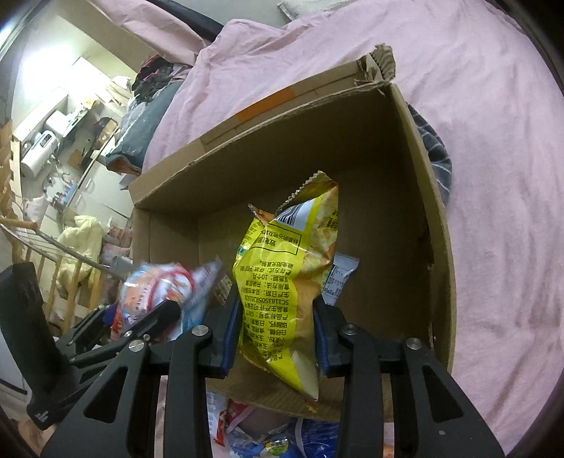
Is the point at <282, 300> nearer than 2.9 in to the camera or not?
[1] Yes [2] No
2
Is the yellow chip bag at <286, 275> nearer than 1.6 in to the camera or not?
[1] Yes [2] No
2
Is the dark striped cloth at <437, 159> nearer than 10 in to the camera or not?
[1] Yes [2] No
1
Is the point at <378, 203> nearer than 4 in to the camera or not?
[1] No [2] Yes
1
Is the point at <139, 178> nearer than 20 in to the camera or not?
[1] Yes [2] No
1
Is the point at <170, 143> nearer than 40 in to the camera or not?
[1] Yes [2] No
1
